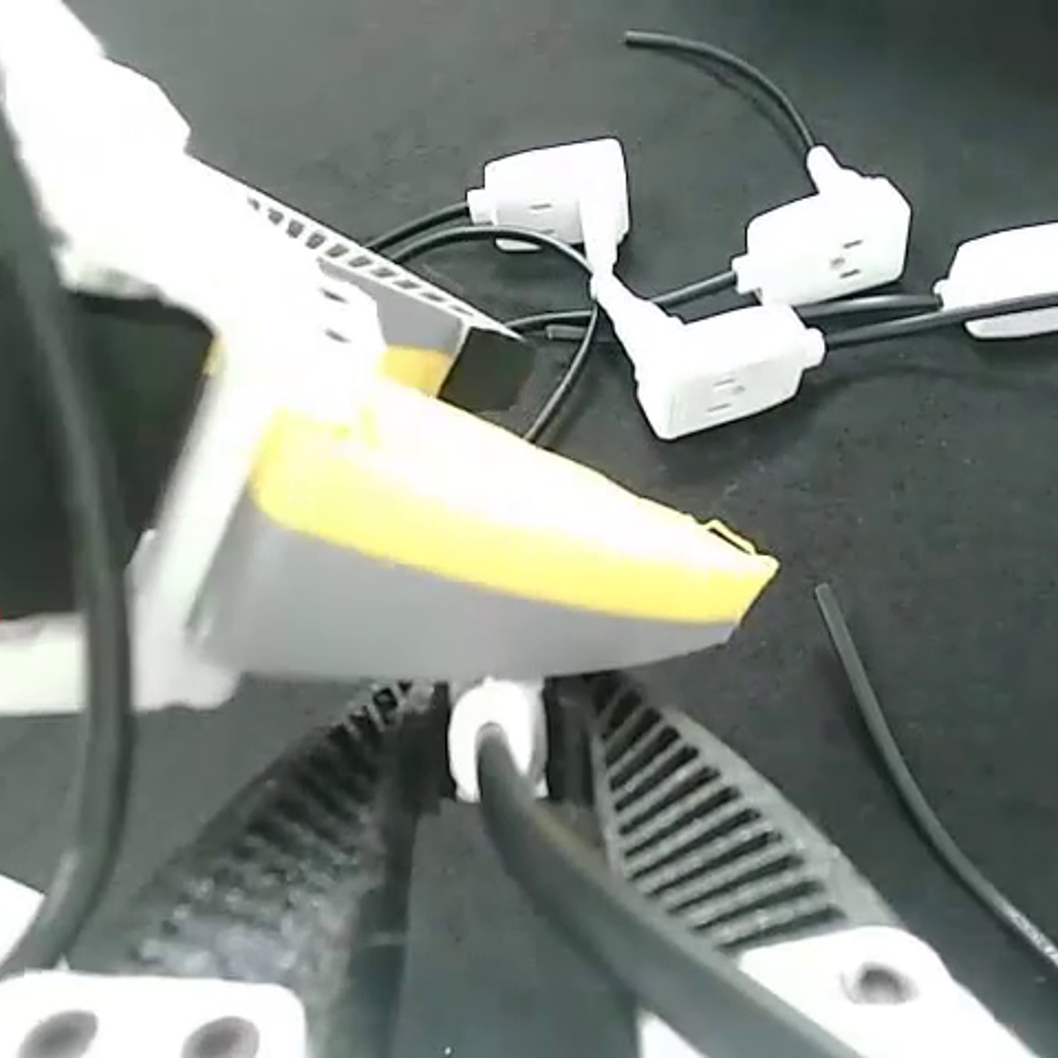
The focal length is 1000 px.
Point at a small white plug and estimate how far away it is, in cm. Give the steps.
Pixel: (567, 192)
Endpoints: (468, 202), (627, 202)
Size in pixels = 627 − 468 = 159 px
Real size ≈ 5.9 cm
Distance = focal length × real size ÷ size in pixels = 1000 × 5.9 ÷ 159 = 37.1 cm
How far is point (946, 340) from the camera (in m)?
0.32
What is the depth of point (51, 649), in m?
0.08
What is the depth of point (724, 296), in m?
0.34
